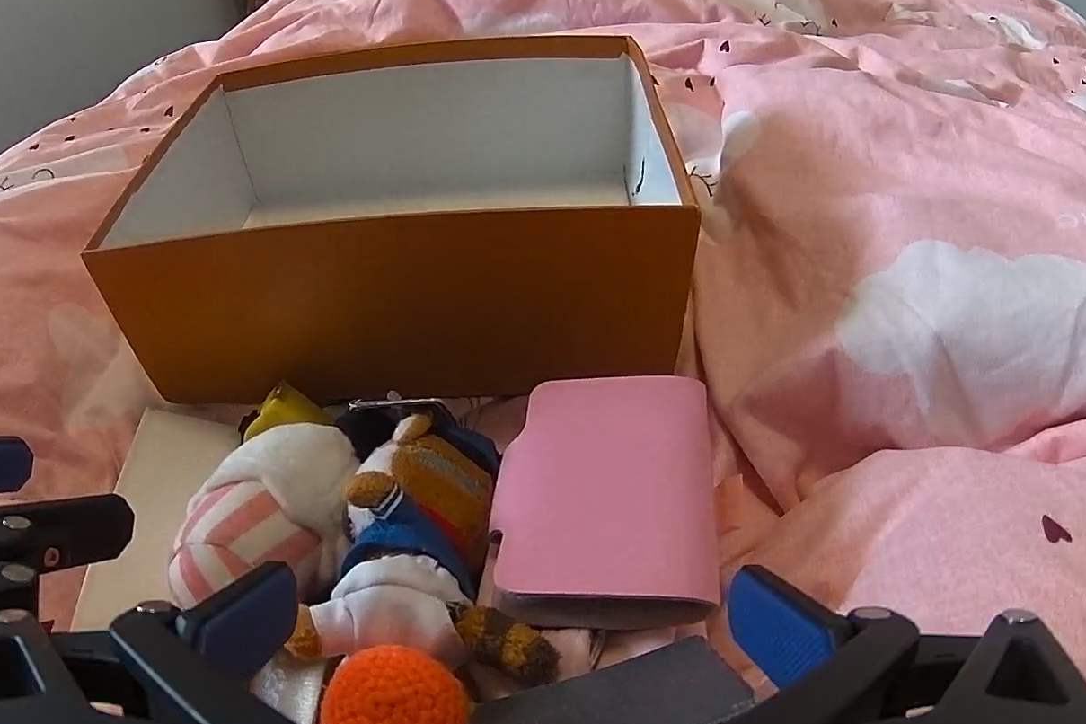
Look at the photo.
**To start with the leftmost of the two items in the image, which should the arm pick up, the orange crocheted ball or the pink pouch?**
the orange crocheted ball

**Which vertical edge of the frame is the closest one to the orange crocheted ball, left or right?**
left

